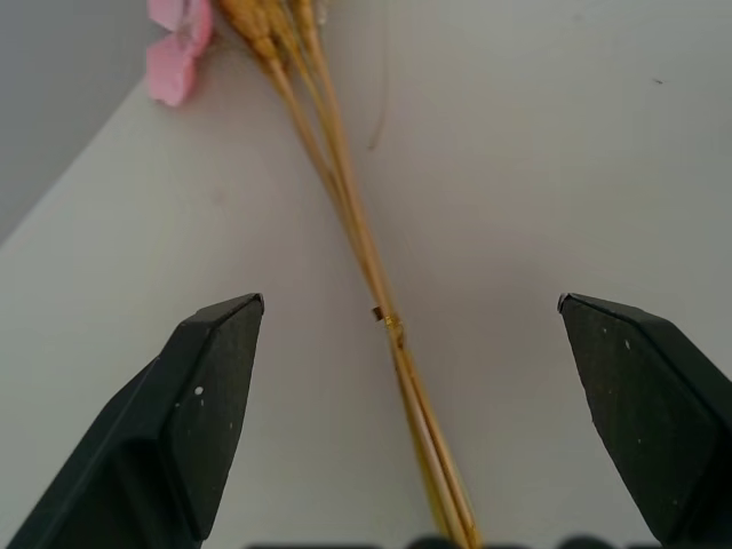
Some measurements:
Distance from the point at (413,17) to the point at (225,319)? (in cm) Tell me briefly.
Answer: approx 13.5 cm
Distance from the point at (8,239) to the point at (643,371)? (in cm) Tell me briefly.
Answer: approx 23.2 cm
Distance from the point at (398,73) to the point at (627,382)? (in cm) Tell me briefly.
Answer: approx 12.5 cm
Estimate the distance between the camera and the point at (225,319). (in cm) Tell me briefly.
Answer: 8.1 cm, roughly.
Would you say the point at (8,239) is behind the point at (643,371), depth-wise, from the camera's view? True or false?
Answer: true
What's the depth of the point at (627,382) in this frame? (in cm) Tell me briefly.
Answer: I'd say 7.8 cm.
Say which is more distant from the camera: the point at (398,73) or the point at (146,404). Tell me briefly.
Answer: Looks like the point at (398,73).
